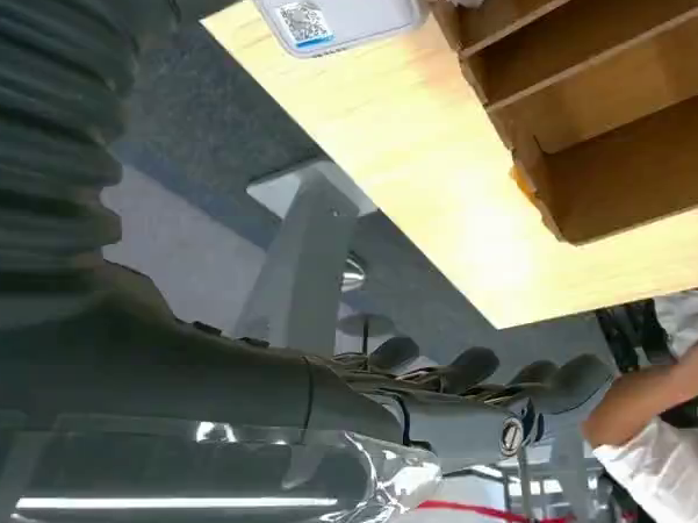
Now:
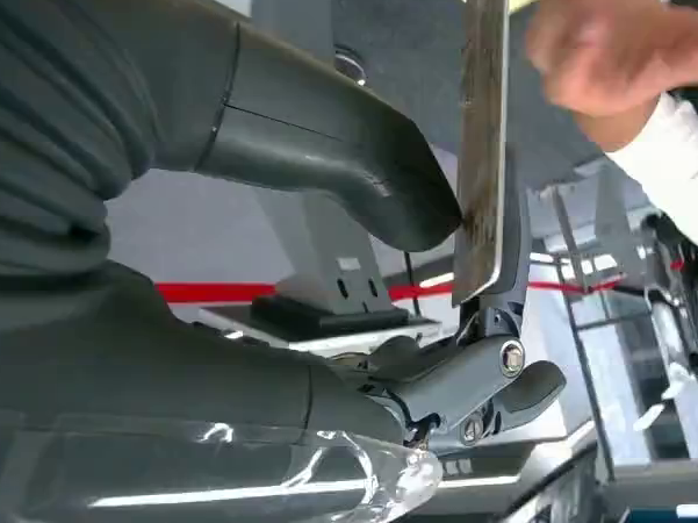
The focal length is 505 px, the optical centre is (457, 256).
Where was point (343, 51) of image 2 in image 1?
[351, 256]
